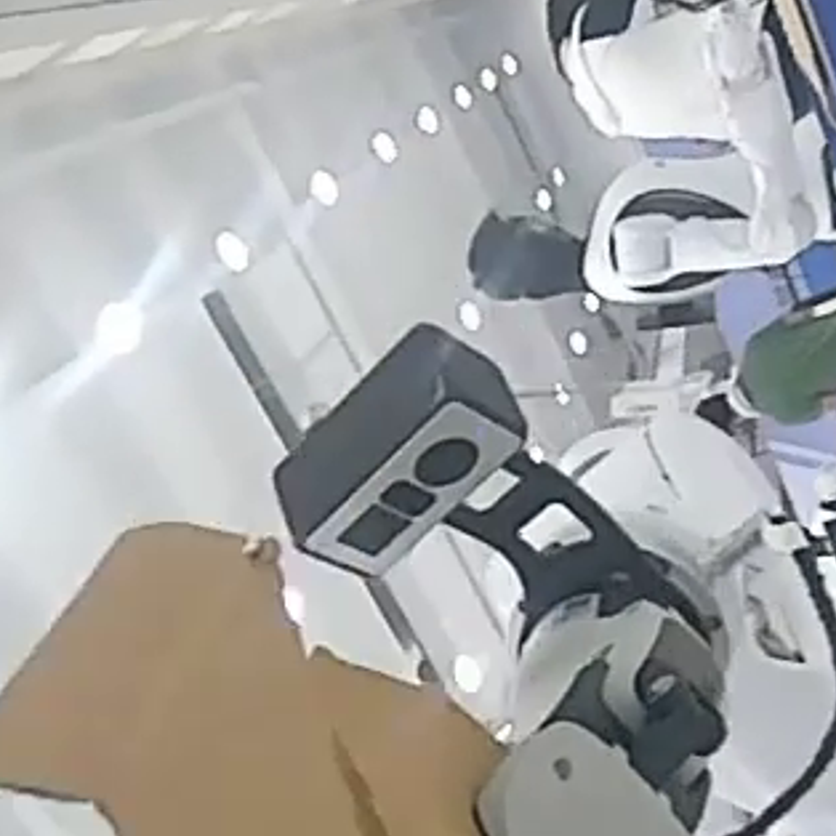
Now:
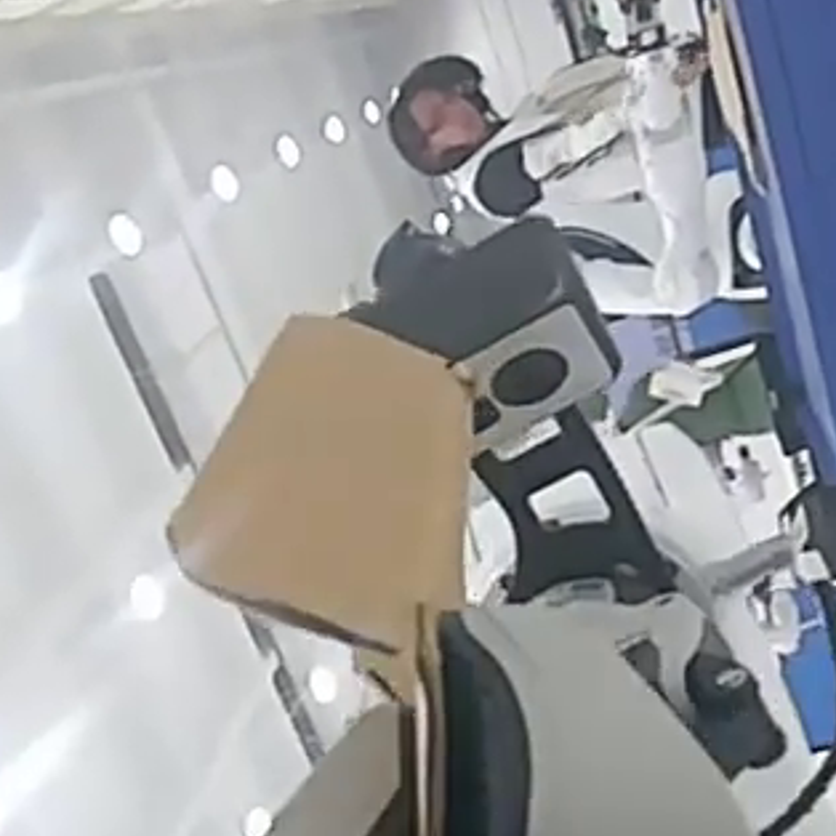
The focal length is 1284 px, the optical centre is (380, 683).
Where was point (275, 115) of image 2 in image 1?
[368, 114]
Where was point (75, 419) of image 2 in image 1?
[199, 435]
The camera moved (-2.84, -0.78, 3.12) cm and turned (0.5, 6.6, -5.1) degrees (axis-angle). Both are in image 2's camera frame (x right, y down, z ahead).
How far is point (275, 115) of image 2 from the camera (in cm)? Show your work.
Same point in image 1: (368, 114)
Lens distortion: small
With the camera's turn undone = (368, 114) rotated by (-0.5, -6.6, 5.1) degrees = (270, 119)
Shift in x = 270 − 275 = -5 px, too small to triangulate
Estimated depth ≈ 710.8 cm
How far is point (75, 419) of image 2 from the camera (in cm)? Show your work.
Same point in image 1: (199, 435)
Lens distortion: small
With the camera's turn undone = (199, 435) rotated by (-0.5, -6.6, 5.1) degrees = (69, 419)
Shift in x = 69 − 75 = -6 px, too small to triangulate
Estimated depth ≈ 547.7 cm
